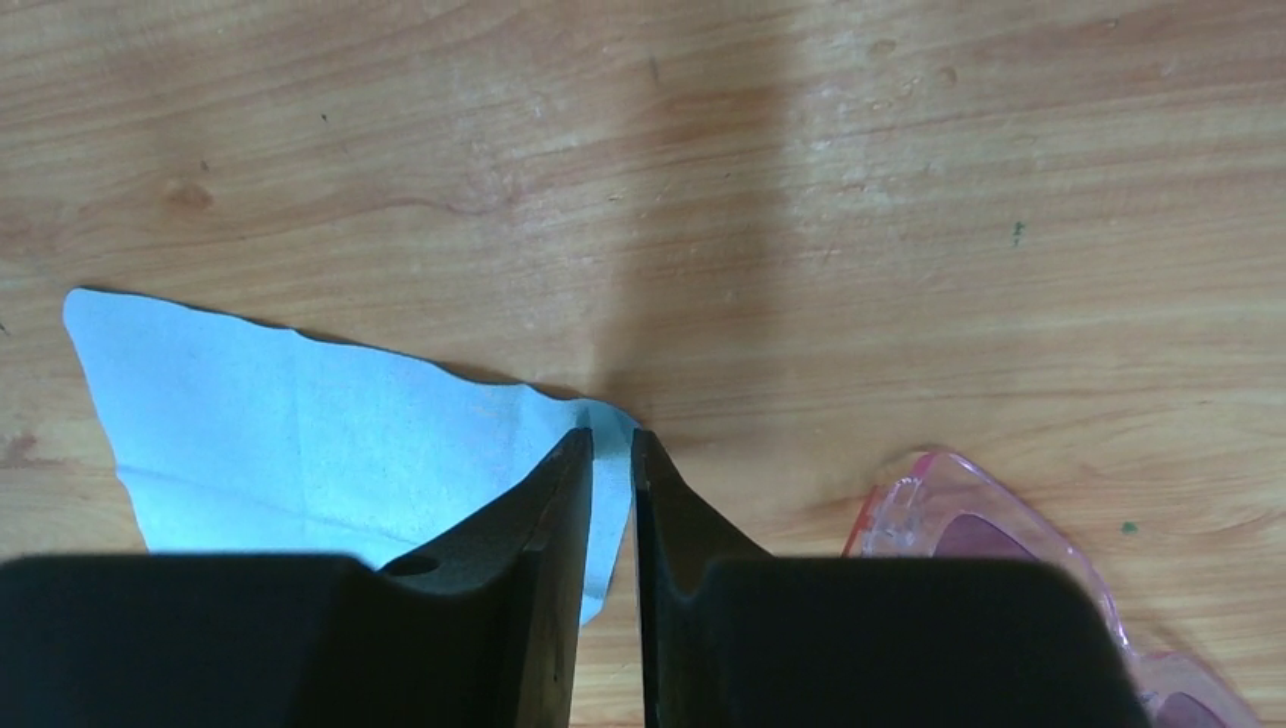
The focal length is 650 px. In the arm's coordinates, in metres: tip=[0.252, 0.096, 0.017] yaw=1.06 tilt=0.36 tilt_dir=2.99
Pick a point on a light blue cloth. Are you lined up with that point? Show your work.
Light blue cloth: at (301, 443)
Where the gripper would land: (612, 440)
Offset right in the picture ≈ -0.080 m
Offset up in the picture ≈ -0.009 m
Picture right, in the arm's axes = (cos(yaw), sin(yaw)) = (cos(1.06), sin(1.06)) = (0.489, 0.872)
Picture up, in the arm's axes = (-sin(yaw), cos(yaw)) = (-0.872, 0.489)
Move = offset right * picture right + offset up * picture up = -0.080 * (0.489, 0.872) + (-0.009) * (-0.872, 0.489) = (-0.031, -0.074) m
Goal = tip + move = (0.252, 0.096) + (-0.031, -0.074) = (0.221, 0.022) m
Length of the move = sqrt((-0.031)^2 + (-0.074)^2) = 0.080 m
Lined up (within 0.02 m)? 0.080 >= 0.02, so no
